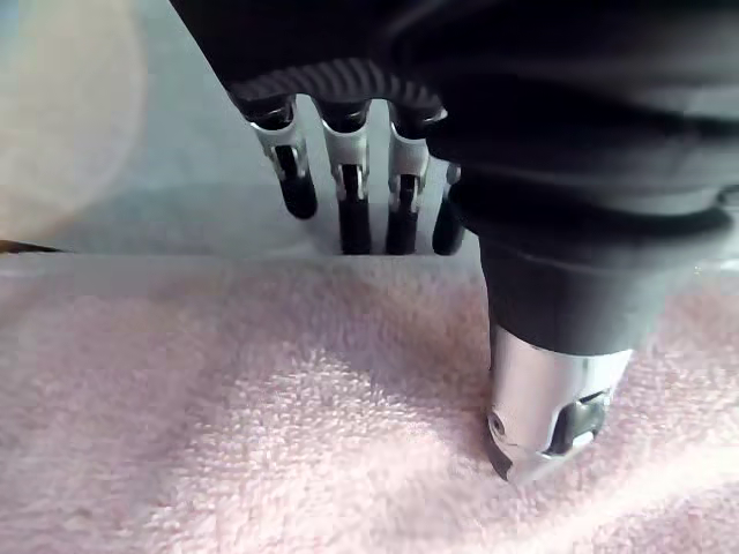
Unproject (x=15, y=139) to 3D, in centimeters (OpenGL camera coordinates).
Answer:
(-13.0, 5.3, -11.9)

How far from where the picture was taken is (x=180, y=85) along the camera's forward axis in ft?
0.46

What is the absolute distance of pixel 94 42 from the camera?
11.1 cm

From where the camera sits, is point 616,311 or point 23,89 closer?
point 616,311

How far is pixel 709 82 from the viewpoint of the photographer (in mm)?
46

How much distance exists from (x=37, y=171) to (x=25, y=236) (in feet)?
0.23

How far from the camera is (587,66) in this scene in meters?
0.05

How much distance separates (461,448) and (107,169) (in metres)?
0.16

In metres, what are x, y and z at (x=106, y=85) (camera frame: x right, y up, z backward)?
(-0.095, 0.071, -0.119)

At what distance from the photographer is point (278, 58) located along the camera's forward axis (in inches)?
3.16

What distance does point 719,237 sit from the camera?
57 millimetres

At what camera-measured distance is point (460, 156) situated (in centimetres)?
7.0

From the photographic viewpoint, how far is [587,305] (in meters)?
0.07

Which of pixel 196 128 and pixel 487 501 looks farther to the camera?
pixel 196 128

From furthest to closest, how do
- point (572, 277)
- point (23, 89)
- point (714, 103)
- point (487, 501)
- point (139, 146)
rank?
point (139, 146) > point (23, 89) > point (487, 501) > point (572, 277) > point (714, 103)

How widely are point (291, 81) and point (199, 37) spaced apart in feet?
0.08
